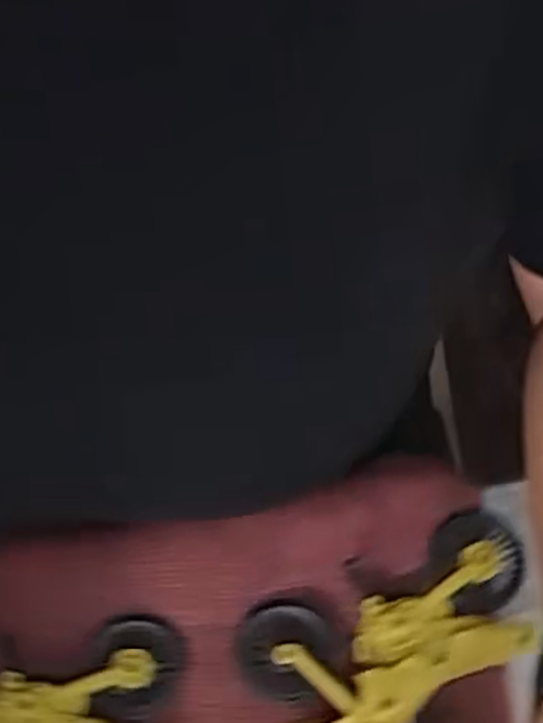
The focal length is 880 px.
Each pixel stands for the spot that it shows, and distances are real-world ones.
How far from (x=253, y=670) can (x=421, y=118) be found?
217 mm

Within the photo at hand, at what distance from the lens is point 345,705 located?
31.6 centimetres

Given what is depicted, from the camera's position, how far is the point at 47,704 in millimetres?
320

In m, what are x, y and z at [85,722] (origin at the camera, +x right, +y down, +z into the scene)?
(-0.070, 0.135, 0.319)

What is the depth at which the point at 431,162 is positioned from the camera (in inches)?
12.85

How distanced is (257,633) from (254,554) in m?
0.030

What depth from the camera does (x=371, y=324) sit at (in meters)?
0.330

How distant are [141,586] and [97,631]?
0.024 meters

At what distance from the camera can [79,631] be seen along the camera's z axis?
33.8 centimetres

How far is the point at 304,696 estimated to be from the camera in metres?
0.328

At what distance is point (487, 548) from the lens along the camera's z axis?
13.23 inches

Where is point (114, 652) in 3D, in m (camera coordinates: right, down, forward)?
(-0.060, 0.112, 0.329)

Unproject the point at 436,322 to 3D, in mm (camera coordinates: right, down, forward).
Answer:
(60, -14, 323)

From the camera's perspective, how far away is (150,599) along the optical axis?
1.121 ft

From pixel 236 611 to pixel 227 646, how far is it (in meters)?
0.014

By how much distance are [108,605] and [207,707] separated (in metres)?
0.056

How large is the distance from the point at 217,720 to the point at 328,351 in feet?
0.485

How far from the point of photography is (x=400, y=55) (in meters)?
0.328
